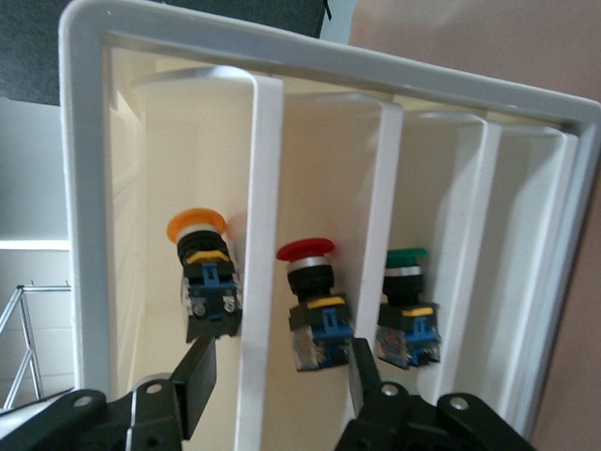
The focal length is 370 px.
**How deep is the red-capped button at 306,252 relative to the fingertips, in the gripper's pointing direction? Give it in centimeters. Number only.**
6.6

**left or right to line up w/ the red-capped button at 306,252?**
right

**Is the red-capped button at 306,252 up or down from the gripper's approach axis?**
up

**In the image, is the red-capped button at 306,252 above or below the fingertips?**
above

